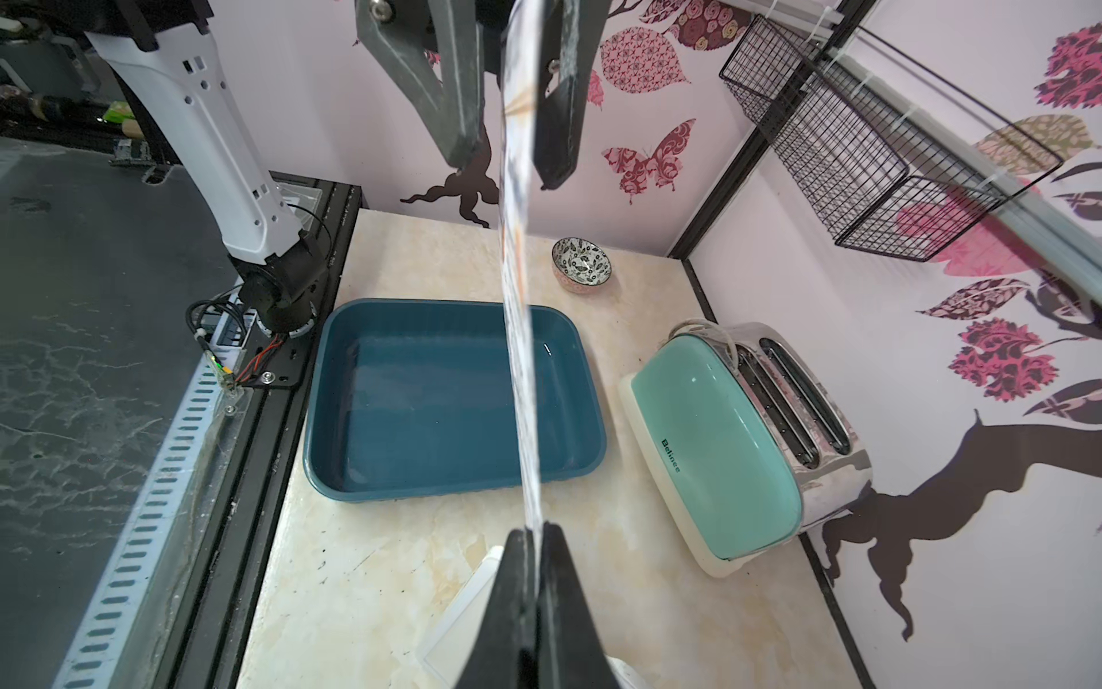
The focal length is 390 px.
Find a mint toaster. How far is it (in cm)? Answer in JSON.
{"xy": [755, 455], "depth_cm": 42.4}
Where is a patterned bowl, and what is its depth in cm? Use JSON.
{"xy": [583, 266], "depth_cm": 77.8}
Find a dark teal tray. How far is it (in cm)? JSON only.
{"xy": [411, 420], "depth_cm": 51.9}
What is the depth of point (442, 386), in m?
0.557
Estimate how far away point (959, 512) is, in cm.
45.8
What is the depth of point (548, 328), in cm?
62.5
